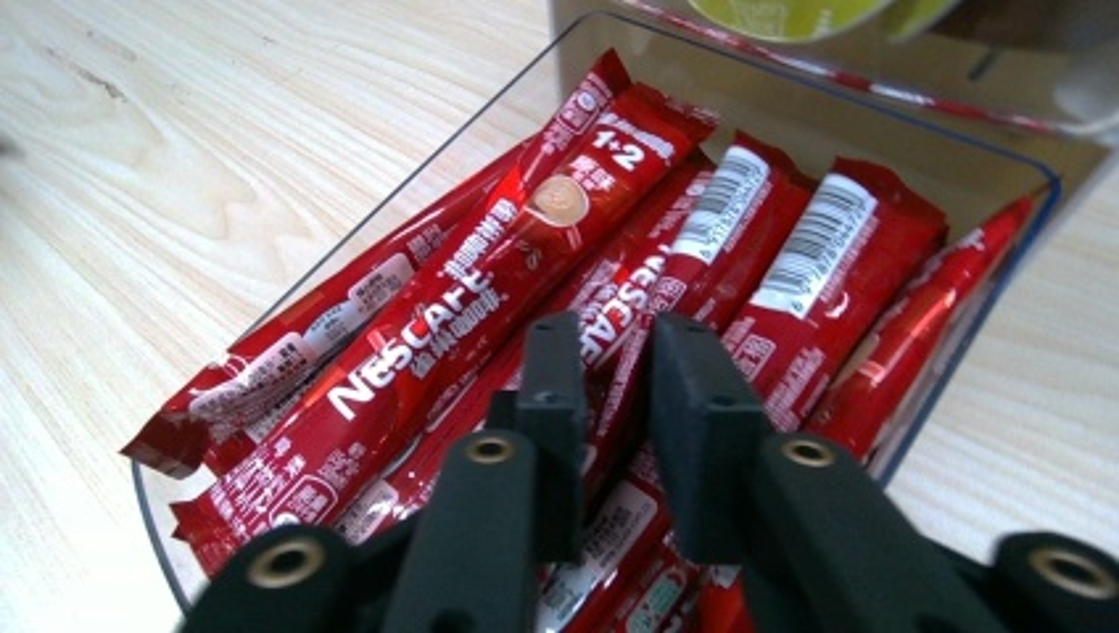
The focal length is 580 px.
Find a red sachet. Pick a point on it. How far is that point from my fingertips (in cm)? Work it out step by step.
Where the fingertips would meet: at (604, 349), depth ≈ 11.2 cm
Red sachet: at (869, 233), depth ≈ 11.3 cm
Forward = object depth − fingertip depth = 11.3 − 11.2 = 0.1 cm
Right of the fingertips ≈ 5.3 cm
Down from the fingertips ≈ -2.3 cm
Straight-line distance = √(forward² + right² + down²) = √(0.1² + 5.3² + (-2.3)²) = 5.8 cm
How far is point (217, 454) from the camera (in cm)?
12.9
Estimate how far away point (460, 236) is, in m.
0.13
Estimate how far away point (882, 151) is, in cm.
12.1
